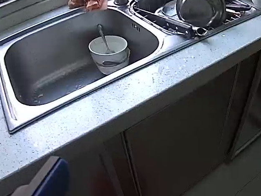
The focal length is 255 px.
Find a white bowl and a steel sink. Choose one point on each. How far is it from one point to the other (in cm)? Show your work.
White bowl: pixel (105, 56), depth ≈ 74.7 cm
Steel sink: pixel (47, 71), depth ≈ 80.6 cm
Gap across the image ≈ 22.9 cm
Depth gap = 80.6 - 74.7 = 5.9 cm
Distance = √(gap across the image² + depth gap²) = √(22.9² + 5.9²) = 23.6 cm
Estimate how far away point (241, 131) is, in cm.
103.5
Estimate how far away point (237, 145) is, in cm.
111.5
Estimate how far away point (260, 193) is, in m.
1.08
